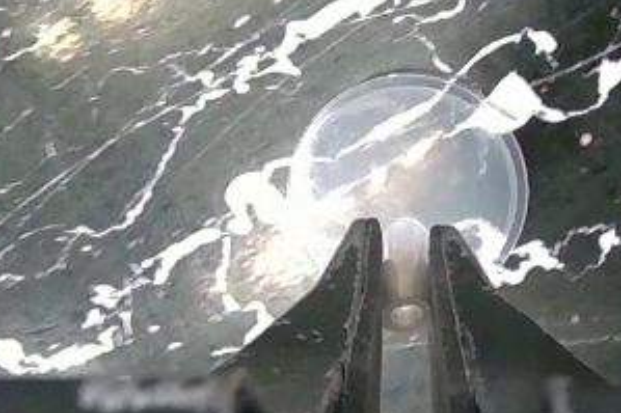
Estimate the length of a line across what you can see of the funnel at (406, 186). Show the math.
True size ~ 6.3 cm
Edges: (306, 248), (494, 133)
Apparent size = sqrt((494 - 306)**2 + (248 - 133)**2) = 220 px
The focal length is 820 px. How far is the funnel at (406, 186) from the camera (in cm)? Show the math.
Distance from the camera = focal length * true size / apparent size = 820 * 6.3 / 220 = 23.5 cm
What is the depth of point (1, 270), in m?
0.252
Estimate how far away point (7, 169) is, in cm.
24.7
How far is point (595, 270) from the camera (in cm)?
22.2
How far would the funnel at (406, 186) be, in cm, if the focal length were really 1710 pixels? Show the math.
Distance from the camera = focal length * true size / apparent size = 1710 * 6.3 / 220 = 49.0 cm
